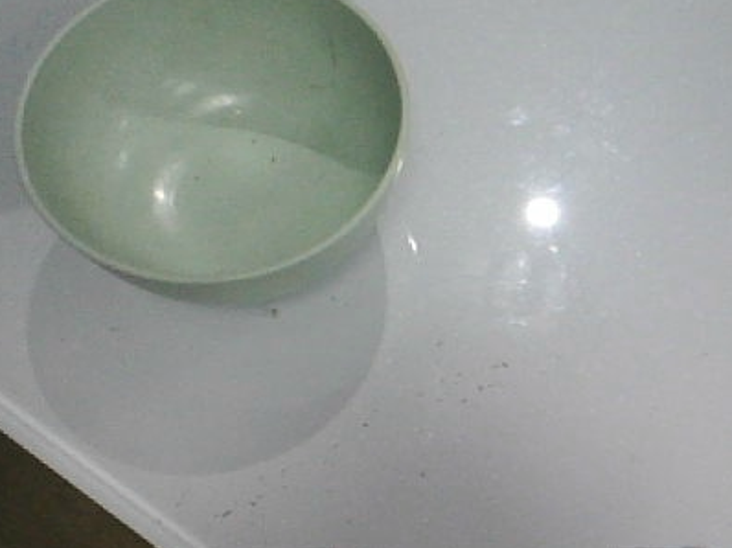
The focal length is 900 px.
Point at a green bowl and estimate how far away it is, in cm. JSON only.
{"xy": [210, 122], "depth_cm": 37.1}
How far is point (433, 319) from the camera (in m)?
0.350
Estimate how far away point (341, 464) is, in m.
0.328
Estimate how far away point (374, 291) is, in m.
0.353
